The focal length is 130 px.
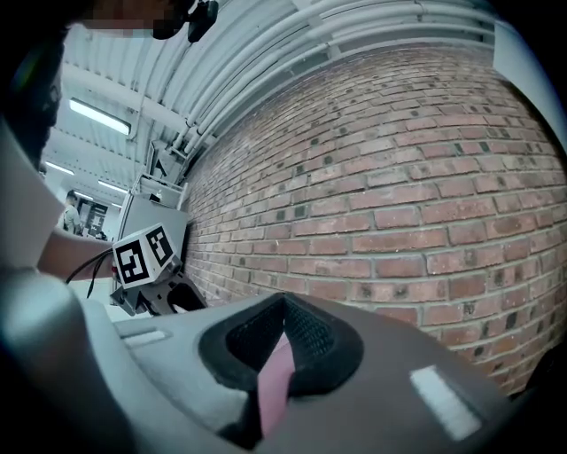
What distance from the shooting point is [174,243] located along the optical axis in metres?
0.926

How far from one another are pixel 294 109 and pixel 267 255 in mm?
801

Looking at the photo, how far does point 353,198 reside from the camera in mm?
343

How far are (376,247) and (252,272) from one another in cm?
43.3

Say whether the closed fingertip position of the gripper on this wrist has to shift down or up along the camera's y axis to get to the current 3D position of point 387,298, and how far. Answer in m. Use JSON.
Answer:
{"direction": "down", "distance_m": 0.110}

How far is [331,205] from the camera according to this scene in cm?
37.9

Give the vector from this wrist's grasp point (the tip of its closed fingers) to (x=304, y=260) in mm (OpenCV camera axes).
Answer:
(69, 46, 284)

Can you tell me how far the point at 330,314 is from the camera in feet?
0.231

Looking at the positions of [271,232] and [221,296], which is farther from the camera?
[221,296]

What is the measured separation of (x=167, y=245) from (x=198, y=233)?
0.935 metres

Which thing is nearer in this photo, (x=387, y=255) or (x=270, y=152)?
(x=387, y=255)

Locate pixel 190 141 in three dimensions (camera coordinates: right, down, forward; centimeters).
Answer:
(-116.4, -107.8, 131.8)

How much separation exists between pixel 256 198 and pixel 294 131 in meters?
0.374

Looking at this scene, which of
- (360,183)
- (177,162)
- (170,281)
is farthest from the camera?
(177,162)

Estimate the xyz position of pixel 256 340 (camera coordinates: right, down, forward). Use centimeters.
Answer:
(-1.7, 7.2, 7.0)

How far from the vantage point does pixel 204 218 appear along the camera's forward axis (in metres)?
0.948

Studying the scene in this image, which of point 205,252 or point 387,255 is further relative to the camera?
point 205,252

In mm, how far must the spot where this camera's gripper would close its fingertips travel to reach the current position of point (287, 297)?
14

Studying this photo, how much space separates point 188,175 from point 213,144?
96.8 cm

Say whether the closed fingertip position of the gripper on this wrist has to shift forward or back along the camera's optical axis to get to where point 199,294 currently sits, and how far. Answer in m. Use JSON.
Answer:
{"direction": "forward", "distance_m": 0.121}

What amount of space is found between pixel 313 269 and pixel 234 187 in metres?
0.656

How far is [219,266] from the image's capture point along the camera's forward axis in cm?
66.2

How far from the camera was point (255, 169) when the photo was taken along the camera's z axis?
669mm

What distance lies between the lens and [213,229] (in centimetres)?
79.6

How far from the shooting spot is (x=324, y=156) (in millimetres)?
433

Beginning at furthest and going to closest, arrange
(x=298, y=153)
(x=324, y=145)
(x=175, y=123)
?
1. (x=175, y=123)
2. (x=298, y=153)
3. (x=324, y=145)

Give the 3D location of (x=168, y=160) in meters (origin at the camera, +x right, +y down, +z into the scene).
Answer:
(-1.888, -1.103, 1.667)
